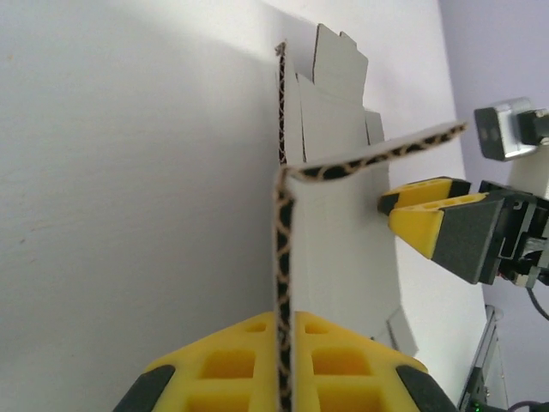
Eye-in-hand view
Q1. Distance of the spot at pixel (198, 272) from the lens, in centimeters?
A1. 15.6 cm, roughly.

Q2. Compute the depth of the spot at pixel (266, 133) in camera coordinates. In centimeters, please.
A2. It's roughly 20.5 cm from the lens.

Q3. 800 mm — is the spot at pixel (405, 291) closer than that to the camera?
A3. Yes.

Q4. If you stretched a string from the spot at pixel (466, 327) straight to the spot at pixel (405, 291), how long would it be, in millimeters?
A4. That's roughly 268 mm.

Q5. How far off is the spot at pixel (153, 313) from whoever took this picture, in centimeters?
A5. Roughly 13.7 cm.

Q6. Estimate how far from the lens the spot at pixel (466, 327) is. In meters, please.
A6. About 0.523 m from the camera.

